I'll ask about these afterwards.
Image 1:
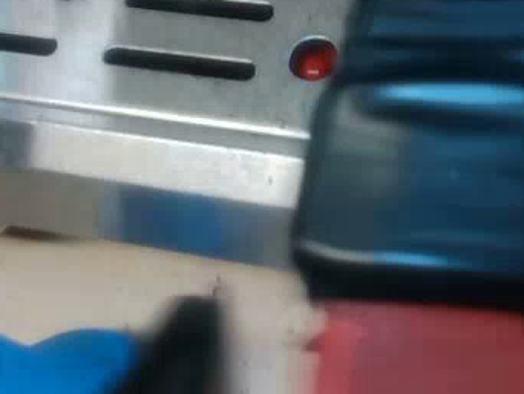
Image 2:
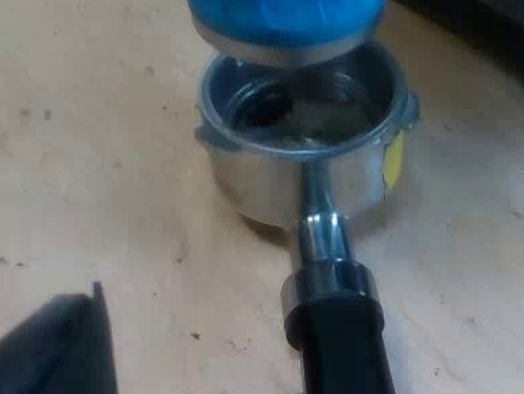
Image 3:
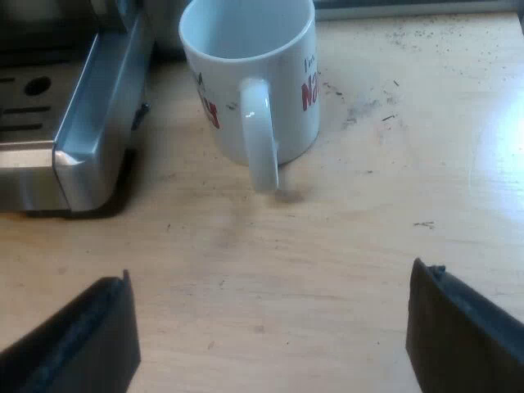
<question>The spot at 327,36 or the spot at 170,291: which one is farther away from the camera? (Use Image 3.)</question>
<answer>spot at 327,36</answer>
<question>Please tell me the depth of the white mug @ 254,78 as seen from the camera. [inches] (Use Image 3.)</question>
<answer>11.2</answer>
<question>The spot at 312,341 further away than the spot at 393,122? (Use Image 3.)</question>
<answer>nope</answer>
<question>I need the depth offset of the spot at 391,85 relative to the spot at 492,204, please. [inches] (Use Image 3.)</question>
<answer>2.8</answer>
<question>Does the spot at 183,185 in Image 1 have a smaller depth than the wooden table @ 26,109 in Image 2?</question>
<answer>yep</answer>
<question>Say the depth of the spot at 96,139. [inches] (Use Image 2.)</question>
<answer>10.7</answer>
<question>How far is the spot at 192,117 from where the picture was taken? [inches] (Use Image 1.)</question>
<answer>8.0</answer>
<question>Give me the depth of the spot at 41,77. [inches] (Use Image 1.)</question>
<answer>8.6</answer>
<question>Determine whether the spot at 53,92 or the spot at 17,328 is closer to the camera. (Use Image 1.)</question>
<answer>spot at 53,92</answer>
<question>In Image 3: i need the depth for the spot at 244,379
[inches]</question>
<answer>10.7</answer>
